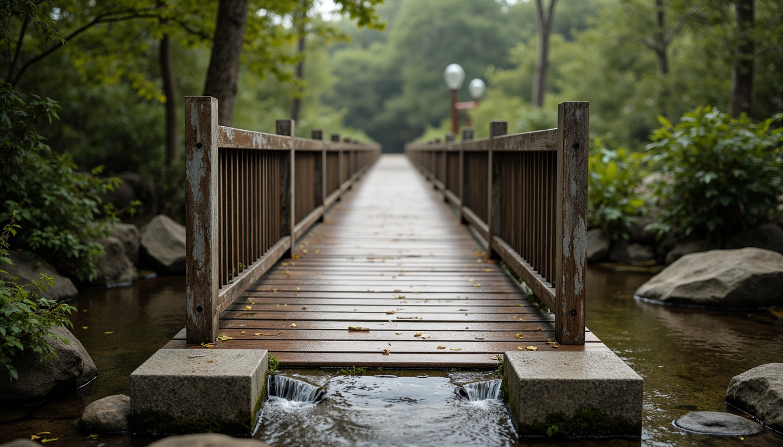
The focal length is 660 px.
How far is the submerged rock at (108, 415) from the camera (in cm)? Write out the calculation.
Opposite edges: (82, 413), (130, 413)
Physical size ≈ 22.9 cm
Apparent size = 130 − 82 = 48 px
Distance from the camera = focal length × physical size ÷ apparent size = 660 × 22.9 ÷ 48 = 314.9 cm
